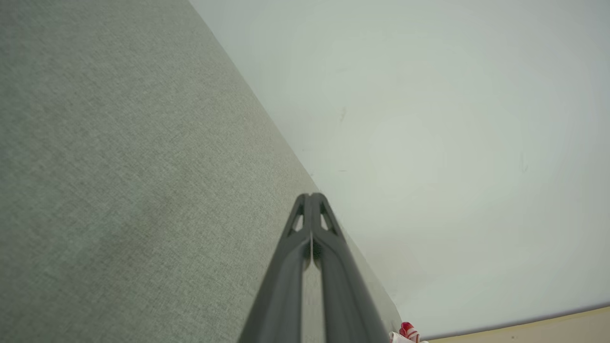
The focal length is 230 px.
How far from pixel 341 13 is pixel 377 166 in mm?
407

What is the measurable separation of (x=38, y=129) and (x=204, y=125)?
11.8 centimetres

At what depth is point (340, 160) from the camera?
0.691 meters

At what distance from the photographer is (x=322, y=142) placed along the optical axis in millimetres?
663

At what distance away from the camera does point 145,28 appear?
0.210 meters

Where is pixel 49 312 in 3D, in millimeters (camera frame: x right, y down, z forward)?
(-105, 62, 91)

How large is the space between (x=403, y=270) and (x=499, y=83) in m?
0.753

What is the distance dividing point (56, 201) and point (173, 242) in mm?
64

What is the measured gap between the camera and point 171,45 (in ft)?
0.765

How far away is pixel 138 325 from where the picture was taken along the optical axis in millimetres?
116

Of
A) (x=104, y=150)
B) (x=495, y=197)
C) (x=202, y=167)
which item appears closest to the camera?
(x=104, y=150)

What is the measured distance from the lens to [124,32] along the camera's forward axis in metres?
0.187

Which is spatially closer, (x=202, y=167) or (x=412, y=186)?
(x=202, y=167)

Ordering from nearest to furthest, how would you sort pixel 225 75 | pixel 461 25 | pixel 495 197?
pixel 225 75, pixel 461 25, pixel 495 197

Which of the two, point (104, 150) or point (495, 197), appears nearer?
point (104, 150)

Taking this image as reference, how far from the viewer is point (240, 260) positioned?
0.616 ft

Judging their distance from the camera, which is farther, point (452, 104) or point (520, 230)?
point (520, 230)

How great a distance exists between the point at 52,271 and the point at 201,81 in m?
0.204

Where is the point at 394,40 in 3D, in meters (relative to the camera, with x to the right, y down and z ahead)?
(0.202, -0.270, 0.505)

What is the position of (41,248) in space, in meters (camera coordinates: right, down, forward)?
(-0.115, 0.037, 0.097)

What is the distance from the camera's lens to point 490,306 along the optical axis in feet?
3.346

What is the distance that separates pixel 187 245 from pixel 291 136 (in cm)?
52.6

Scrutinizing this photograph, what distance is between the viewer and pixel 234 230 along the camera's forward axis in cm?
19.6
